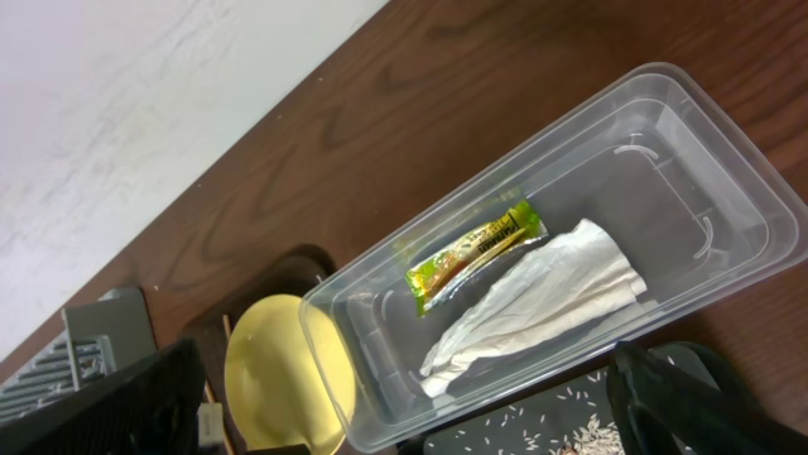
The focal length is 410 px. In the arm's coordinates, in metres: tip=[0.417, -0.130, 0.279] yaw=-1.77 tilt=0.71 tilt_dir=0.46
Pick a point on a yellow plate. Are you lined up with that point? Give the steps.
Yellow plate: at (282, 410)
Where the gripper would land if lowered vertically: (554, 303)
Error right in the image ~ -0.304 m
Error up in the image ~ -0.135 m
Image right, in the arm's axes = (cos(yaw), sin(yaw)) = (cos(-1.77), sin(-1.77)) = (-0.198, -0.980)
Image up, in the arm's axes = (-sin(yaw), cos(yaw)) = (0.980, -0.198)
Move = error right * image right + error up * image up = -0.304 * (-0.198, -0.980) + (-0.135) * (0.980, -0.198) = (-0.072, 0.325) m
Goal = tip + move = (0.417, -0.130) + (-0.072, 0.325) = (0.345, 0.195) m
Length of the move = sqrt((-0.072)**2 + 0.325**2) = 0.333 m
Lined up (within 0.02 m)? 0.333 >= 0.02, so no
